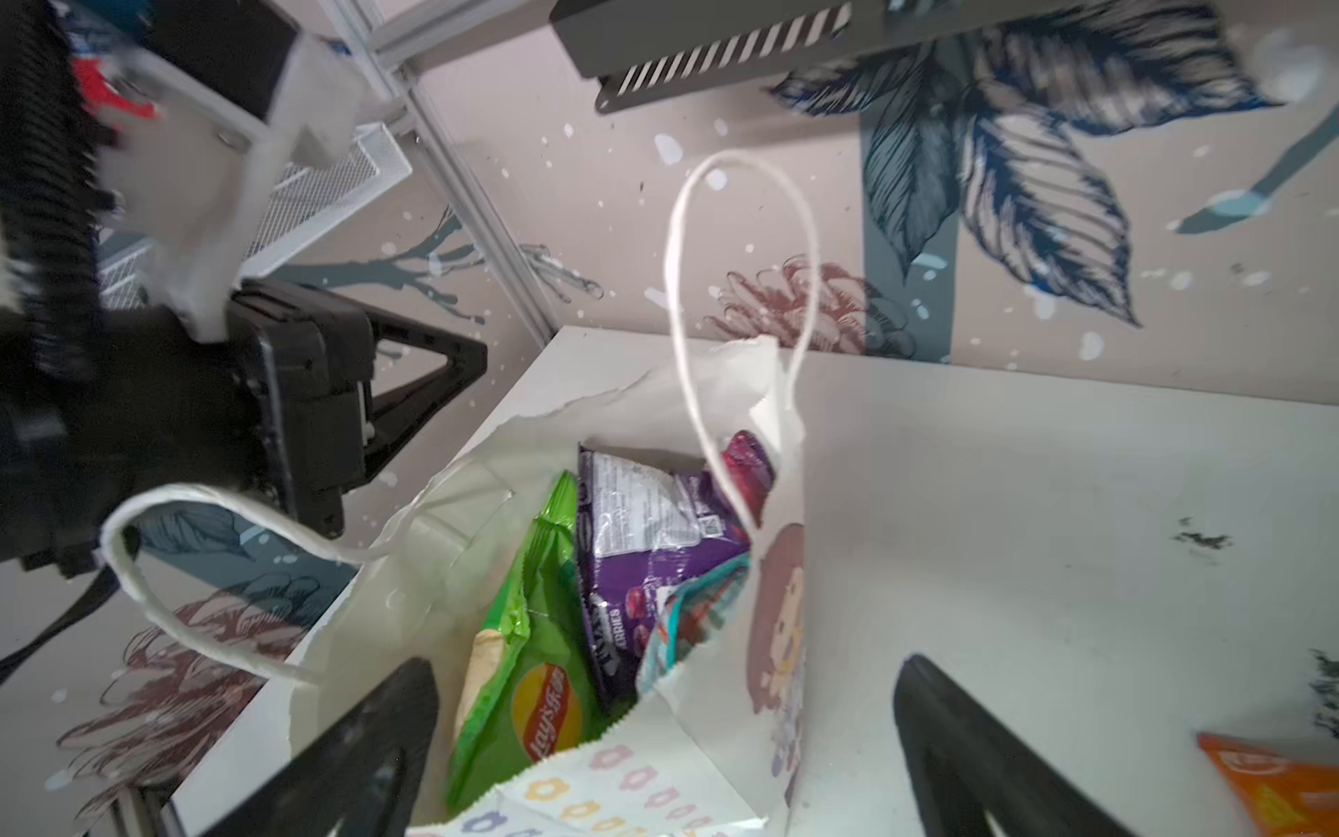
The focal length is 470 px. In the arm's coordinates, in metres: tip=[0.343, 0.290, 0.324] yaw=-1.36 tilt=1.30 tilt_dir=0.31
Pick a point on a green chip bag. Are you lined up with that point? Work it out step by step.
Green chip bag: at (535, 696)
Spot straight below the gripper: below the image
Offset right in the image ≈ -0.100 m
Offset up in the image ≈ 0.039 m
Image right, in the arm's axes = (cos(yaw), sin(yaw)) = (cos(-1.36), sin(-1.36)) = (0.209, -0.978)
Image up, in the arm's axes = (-sin(yaw), cos(yaw)) = (0.978, 0.209)
Move = offset right × image right + offset up × image up = -0.100 × (0.209, -0.978) + 0.039 × (0.978, 0.209) = (0.017, 0.106) m
Target = tip + move = (0.343, 0.290) + (0.017, 0.106) = (0.360, 0.396) m
Length of the move = √(0.017² + 0.106²) = 0.107 m
Lined up (within 0.02 m)? 0.107 ≥ 0.02, so no
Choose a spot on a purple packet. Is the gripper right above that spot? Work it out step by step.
Purple packet: at (653, 536)
Spot straight below the gripper: below the image
Offset right in the image ≈ -0.047 m
Offset up in the image ≈ 0.112 m
Image right, in the arm's axes = (cos(yaw), sin(yaw)) = (cos(-1.36), sin(-1.36)) = (0.209, -0.978)
Image up, in the arm's axes = (-sin(yaw), cos(yaw)) = (0.978, 0.209)
Move = offset right × image right + offset up × image up = -0.047 × (0.209, -0.978) + 0.112 × (0.978, 0.209) = (0.100, 0.069) m
Target = tip + move = (0.343, 0.290) + (0.100, 0.069) = (0.443, 0.359) m
Length of the move = √(0.100² + 0.069²) = 0.121 m
Lined up (within 0.02 m)? 0.121 ≥ 0.02, so no
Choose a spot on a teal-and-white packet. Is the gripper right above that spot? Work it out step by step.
Teal-and-white packet: at (696, 609)
Spot straight below the gripper: below the image
Offset right in the image ≈ -0.021 m
Offset up in the image ≈ 0.064 m
Image right, in the arm's axes = (cos(yaw), sin(yaw)) = (cos(-1.36), sin(-1.36)) = (0.209, -0.978)
Image up, in the arm's axes = (-sin(yaw), cos(yaw)) = (0.978, 0.209)
Move = offset right × image right + offset up × image up = -0.021 × (0.209, -0.978) + 0.064 × (0.978, 0.209) = (0.058, 0.034) m
Target = tip + move = (0.343, 0.290) + (0.058, 0.034) = (0.401, 0.324) m
Length of the move = √(0.058² + 0.034²) = 0.067 m
Lined up (within 0.02 m)? 0.067 ≥ 0.02, so no
